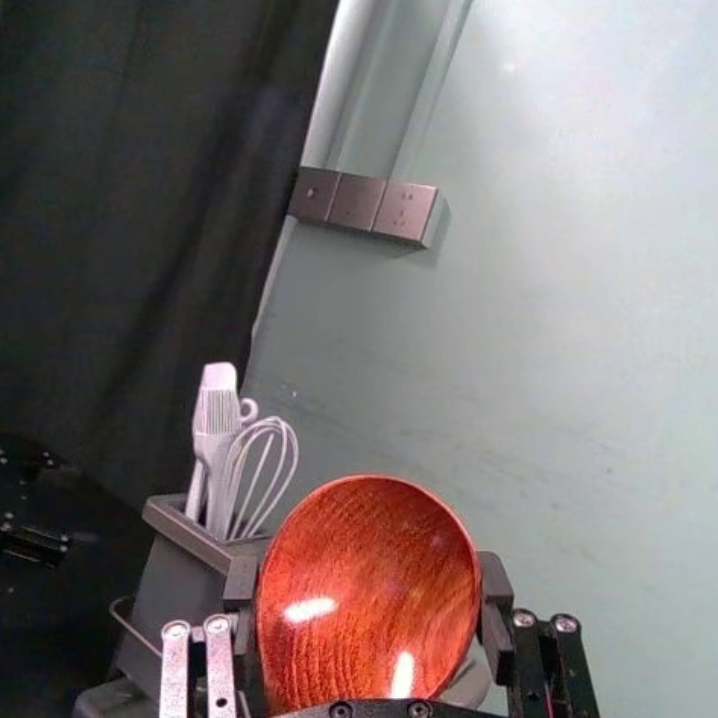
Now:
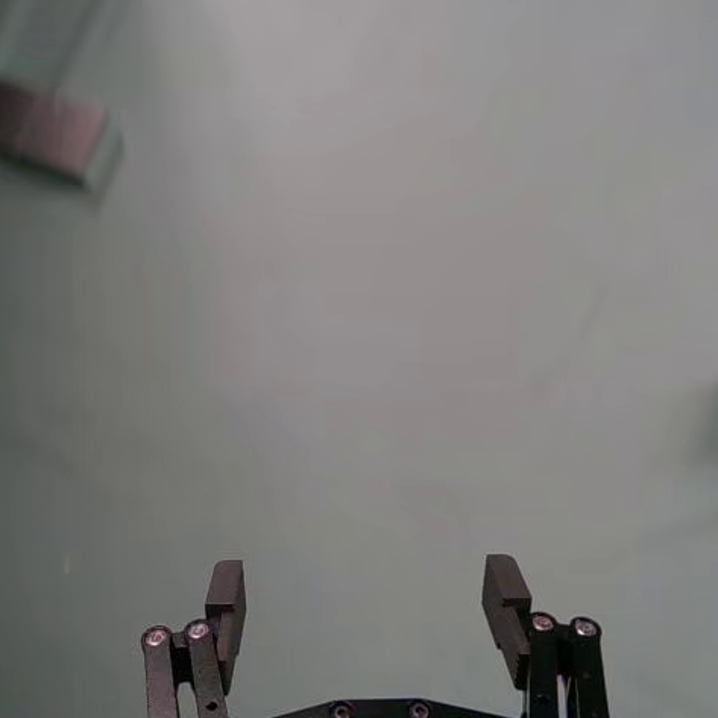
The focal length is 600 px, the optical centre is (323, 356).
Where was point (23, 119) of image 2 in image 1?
[372, 203]
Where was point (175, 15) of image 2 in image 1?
[482, 92]
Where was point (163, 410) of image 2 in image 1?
[506, 428]
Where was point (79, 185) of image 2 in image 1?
[418, 248]
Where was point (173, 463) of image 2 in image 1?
[520, 472]
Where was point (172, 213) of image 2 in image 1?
[498, 260]
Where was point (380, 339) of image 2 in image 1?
[714, 355]
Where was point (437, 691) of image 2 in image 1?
out of view
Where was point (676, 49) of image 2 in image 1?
out of view
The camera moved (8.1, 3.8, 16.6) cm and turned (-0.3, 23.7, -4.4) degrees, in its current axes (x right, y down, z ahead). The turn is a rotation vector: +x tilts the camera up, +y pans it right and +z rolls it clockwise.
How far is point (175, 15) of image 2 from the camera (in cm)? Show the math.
Match in image 1: (482, 92)
Lens distortion: small
Without the rotation = (482, 92) rotated by (0.3, -23.7, 4.4) degrees = (249, 99)
Disparity in y = 99 - 15 = 84 px
Pixels from centre = 99 - 356 = -257 px
Depth = (focal length * move down - pixels from centre * move ahead) / disparity = (600 * 3.8 - (-257) * 16.6) / 84 = (2280 - (-4266.2)) / 84 = 6546.2 / 84 = 77.9 cm
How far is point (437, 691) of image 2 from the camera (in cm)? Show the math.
Match in image 1: out of view, so can't triangulate
Estimated depth: about 63.5 cm
